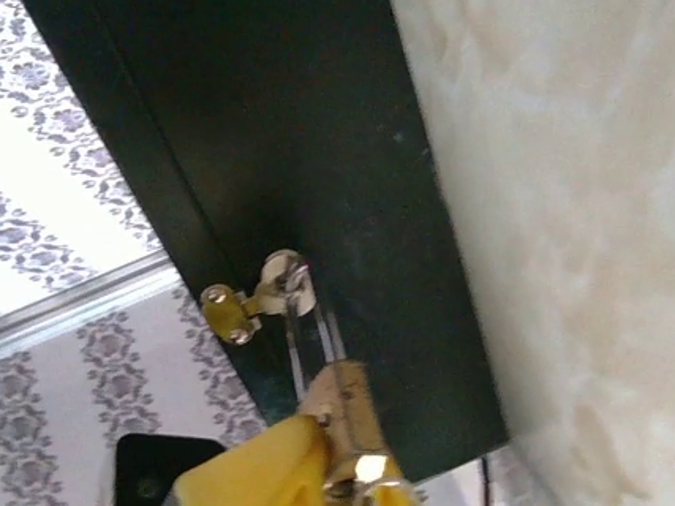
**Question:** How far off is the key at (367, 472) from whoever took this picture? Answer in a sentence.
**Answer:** It's roughly 0.129 m from the lens.

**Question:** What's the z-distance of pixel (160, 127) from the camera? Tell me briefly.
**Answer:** Looks like 0.172 m.

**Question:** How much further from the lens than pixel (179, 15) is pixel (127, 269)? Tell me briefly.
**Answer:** 0.665 m more distance.

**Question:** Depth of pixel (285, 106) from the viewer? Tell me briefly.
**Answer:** Somewhere near 0.177 m.

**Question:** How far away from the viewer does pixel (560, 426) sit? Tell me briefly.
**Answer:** Maybe 0.172 m.

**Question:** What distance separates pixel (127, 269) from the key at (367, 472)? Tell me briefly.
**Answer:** Around 0.751 m, point to point.

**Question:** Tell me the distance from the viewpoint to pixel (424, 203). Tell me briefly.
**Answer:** 0.199 m or so.

